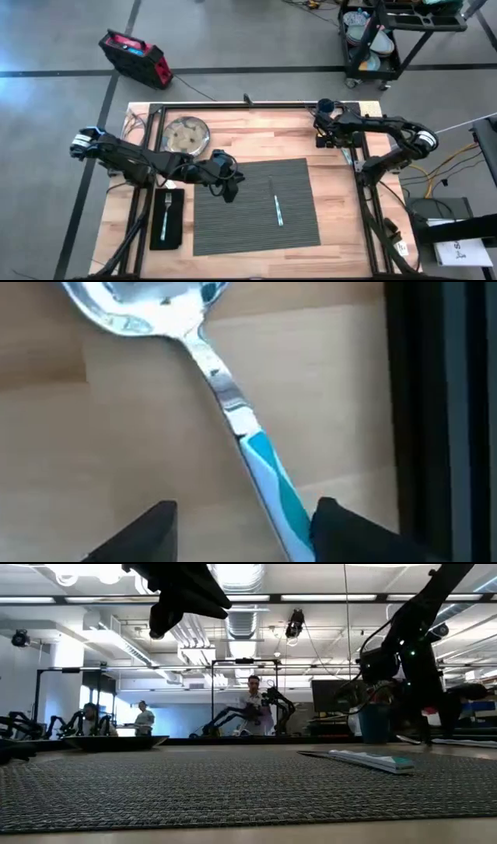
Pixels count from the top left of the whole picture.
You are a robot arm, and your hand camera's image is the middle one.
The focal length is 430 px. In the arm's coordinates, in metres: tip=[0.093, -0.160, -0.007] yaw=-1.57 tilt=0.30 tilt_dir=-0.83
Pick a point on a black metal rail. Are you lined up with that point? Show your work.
Black metal rail: at (459, 411)
Where the gripper would land: (246, 511)
Error right in the picture ≈ 0.054 m
Error up in the picture ≈ 0.028 m
Picture right, in the arm's axes = (cos(yaw), sin(yaw)) = (cos(-1.57), sin(-1.57)) = (0.001, -1.000)
Picture up, in the arm's axes = (-sin(yaw), cos(yaw)) = (1.000, 0.001)
Move = error right · picture right + error up · picture up = 0.054 · (0.001, -1.000) + 0.028 · (1.000, 0.001) = (0.028, -0.054) m
New position = tip + move = (0.093, -0.160) + (0.028, -0.054) = (0.121, -0.214) m
Distance to move = √(0.028² + (-0.054)²) = 0.061 m
Lined up (within 0.02 m)? 0.061 ≥ 0.02, so no
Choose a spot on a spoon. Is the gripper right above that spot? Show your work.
Spoon: at (191, 303)
Where the gripper would land: (246, 511)
Error right in the picture ≈ -0.016 m
Error up in the picture ≈ 0.054 m
Picture right, in the arm's axes = (cos(yaw), sin(yaw)) = (cos(-1.57), sin(-1.57)) = (0.001, -1.000)
Picture up, in the arm's axes = (-sin(yaw), cos(yaw)) = (1.000, 0.001)
Move = error right · picture right + error up · picture up = -0.016 · (0.001, -1.000) + 0.054 · (1.000, 0.001) = (0.054, 0.016) m
New position = tip + move = (0.093, -0.160) + (0.054, 0.016) = (0.147, -0.144) m
Distance to move = √(0.054² + 0.016²) = 0.056 m
Lined up (within 0.02 m)? 0.056 ≥ 0.02, so no
